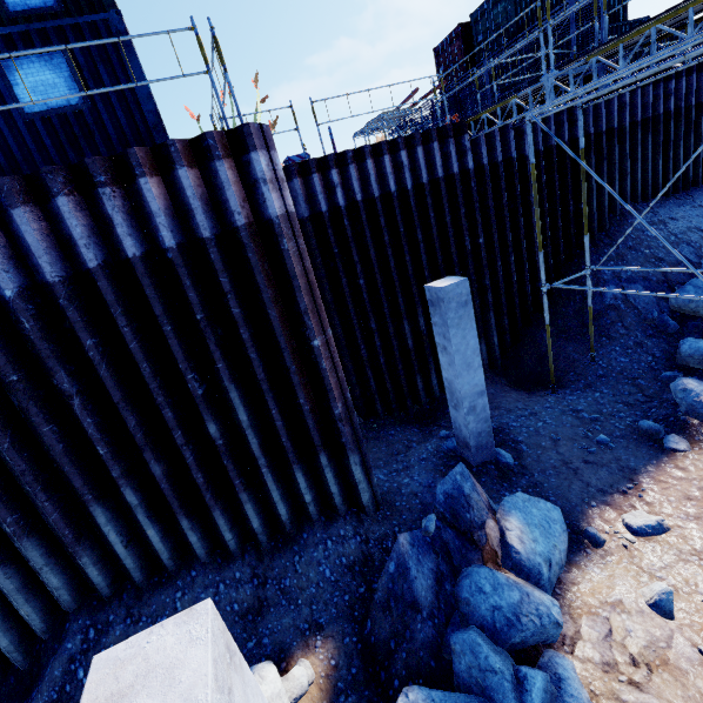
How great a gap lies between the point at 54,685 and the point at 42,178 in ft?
23.1

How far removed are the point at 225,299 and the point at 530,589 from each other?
5.84 meters

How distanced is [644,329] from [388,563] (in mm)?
10487

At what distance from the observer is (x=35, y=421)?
504cm

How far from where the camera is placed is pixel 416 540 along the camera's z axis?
18.1 ft

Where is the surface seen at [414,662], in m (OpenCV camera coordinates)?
(0.84, 4.21, 5.06)

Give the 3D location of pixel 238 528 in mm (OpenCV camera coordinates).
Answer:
(-2024, 3145, 6598)

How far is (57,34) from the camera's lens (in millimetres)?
6070

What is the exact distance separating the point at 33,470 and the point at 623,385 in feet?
41.7

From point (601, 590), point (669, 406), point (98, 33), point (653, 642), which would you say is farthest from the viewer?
point (669, 406)

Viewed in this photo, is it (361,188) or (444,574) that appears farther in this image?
(361,188)

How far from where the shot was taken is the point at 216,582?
6284 mm

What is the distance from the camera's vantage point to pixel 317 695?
5222 mm

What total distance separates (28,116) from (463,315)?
8.30 m

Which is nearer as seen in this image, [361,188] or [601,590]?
[601,590]

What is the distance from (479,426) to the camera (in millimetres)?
8267

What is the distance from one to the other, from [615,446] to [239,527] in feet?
26.2

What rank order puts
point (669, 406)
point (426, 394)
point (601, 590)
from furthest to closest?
1. point (426, 394)
2. point (669, 406)
3. point (601, 590)

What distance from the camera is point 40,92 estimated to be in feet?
20.2

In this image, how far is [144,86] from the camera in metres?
6.59

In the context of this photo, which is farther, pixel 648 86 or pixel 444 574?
pixel 648 86

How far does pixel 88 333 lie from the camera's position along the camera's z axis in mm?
5032

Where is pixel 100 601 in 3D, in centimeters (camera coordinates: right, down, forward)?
(-407, 405, 594)
